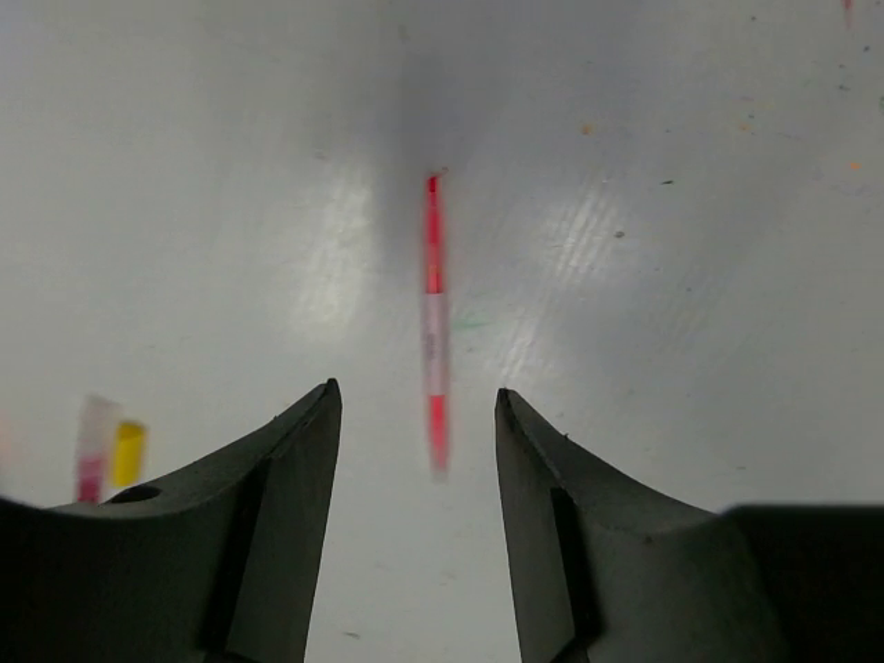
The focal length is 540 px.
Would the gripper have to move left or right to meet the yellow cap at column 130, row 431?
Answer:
Left
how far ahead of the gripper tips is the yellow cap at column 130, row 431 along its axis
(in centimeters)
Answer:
4.5 centimeters
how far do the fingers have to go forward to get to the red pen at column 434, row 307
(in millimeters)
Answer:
74 millimeters
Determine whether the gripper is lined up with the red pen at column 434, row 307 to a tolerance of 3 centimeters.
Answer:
Nope
